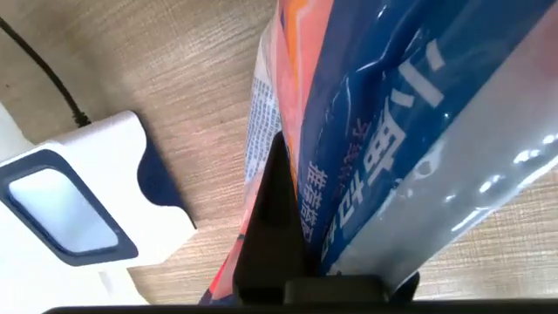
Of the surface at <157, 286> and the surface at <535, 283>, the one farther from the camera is the surface at <157, 286>.
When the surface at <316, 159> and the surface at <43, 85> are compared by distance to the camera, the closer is the surface at <316, 159>.
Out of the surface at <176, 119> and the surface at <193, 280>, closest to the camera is the surface at <176, 119>.
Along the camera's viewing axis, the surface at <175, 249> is 22 cm out.
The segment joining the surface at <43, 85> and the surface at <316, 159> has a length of 25 cm.
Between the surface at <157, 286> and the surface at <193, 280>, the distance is 5 cm.
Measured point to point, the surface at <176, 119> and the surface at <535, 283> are 24 cm apart.
